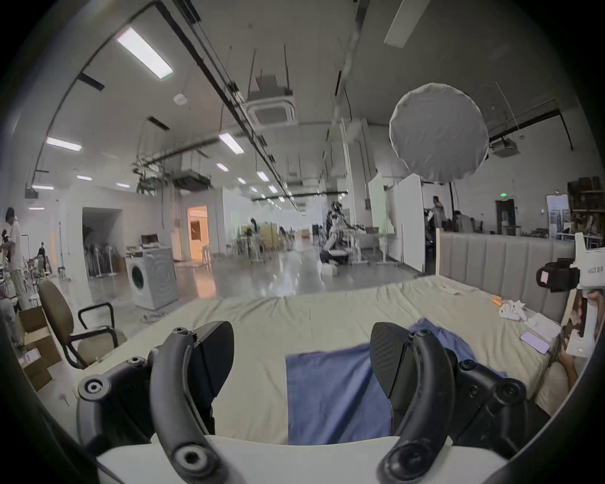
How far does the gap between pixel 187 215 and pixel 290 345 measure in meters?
7.942

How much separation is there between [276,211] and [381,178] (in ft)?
16.044

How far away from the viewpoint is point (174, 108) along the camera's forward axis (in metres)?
3.663

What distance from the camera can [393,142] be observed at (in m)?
1.202

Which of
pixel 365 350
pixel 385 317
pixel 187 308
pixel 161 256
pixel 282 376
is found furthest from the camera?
pixel 161 256

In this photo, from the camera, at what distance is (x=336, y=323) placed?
796 millimetres

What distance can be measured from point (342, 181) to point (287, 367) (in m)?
8.047

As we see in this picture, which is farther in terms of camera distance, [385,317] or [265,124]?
[265,124]

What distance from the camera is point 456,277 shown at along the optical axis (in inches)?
38.96

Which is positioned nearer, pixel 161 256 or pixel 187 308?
pixel 187 308

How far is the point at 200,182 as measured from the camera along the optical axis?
621.2cm

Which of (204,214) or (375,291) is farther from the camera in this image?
(204,214)

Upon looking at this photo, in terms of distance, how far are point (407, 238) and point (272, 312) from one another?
10.854 feet

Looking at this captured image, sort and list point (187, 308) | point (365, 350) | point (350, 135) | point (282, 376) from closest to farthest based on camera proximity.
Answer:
1. point (282, 376)
2. point (365, 350)
3. point (187, 308)
4. point (350, 135)

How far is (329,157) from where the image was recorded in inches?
288.43

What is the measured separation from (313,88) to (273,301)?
5918 millimetres

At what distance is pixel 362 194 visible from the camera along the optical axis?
6.062m

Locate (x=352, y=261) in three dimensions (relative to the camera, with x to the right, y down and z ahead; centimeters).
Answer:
(125.6, 46.8, 439.1)

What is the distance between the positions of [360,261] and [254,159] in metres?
6.083

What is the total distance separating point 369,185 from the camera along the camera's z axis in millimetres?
4730

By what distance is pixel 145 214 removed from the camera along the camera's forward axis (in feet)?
17.483

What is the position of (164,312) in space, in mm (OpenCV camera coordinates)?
(-1826, 923, 1789)

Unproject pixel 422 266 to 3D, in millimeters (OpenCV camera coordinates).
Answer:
(2100, 409, 2682)
